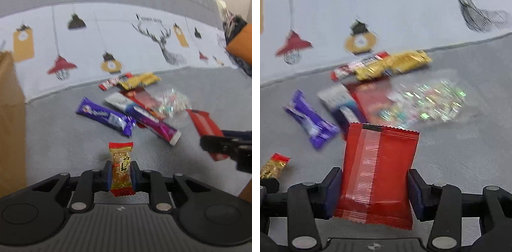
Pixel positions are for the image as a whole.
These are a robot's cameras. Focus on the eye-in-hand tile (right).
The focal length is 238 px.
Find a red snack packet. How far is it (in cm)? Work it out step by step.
Location: (377, 171)
Endpoints: (372, 223), (386, 126)
Apparent size = sqrt((386 - 372)^2 + (223 - 126)^2) = 98 px
Real size: about 5.7 cm
Distance from the camera = focal length * real size / apparent size = 238 * 5.7 / 98 = 13.8 cm
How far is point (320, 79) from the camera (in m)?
0.388
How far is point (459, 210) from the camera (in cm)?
7.5
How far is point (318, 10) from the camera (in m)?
0.436
